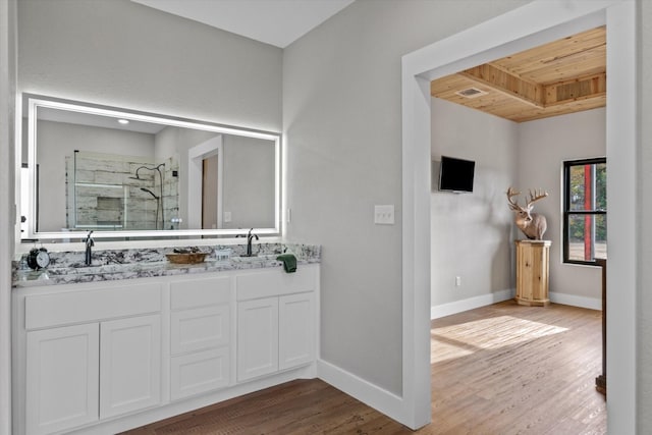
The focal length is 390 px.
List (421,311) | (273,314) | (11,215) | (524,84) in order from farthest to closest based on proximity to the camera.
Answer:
(524,84), (273,314), (421,311), (11,215)

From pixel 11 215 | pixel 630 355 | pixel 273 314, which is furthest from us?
pixel 273 314

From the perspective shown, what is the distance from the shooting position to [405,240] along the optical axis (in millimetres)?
2312

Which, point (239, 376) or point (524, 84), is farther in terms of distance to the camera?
point (524, 84)

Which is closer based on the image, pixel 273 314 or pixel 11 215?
pixel 11 215

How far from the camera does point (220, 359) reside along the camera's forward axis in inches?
99.3

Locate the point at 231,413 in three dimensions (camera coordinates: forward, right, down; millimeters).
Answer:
(2453, -588, 1221)

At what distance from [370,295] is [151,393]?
1.43 m

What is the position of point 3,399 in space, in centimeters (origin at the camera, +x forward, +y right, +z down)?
(148, -121, 69)

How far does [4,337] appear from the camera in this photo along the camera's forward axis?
1.49 metres

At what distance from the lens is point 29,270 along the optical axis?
2.24 m

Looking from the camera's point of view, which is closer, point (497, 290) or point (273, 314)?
point (273, 314)

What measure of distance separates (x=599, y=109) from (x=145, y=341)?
5766mm

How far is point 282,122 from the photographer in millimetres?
3494

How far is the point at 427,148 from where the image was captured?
2328mm

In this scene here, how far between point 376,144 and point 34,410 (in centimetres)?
235

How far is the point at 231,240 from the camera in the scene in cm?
320

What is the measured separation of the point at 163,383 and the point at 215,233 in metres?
1.17

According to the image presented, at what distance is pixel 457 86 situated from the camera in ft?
13.8

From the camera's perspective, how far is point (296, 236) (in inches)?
131

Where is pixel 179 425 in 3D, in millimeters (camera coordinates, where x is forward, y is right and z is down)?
(2316, -861, 1225)

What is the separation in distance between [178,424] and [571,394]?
256 cm

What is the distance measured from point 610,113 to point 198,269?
222 cm
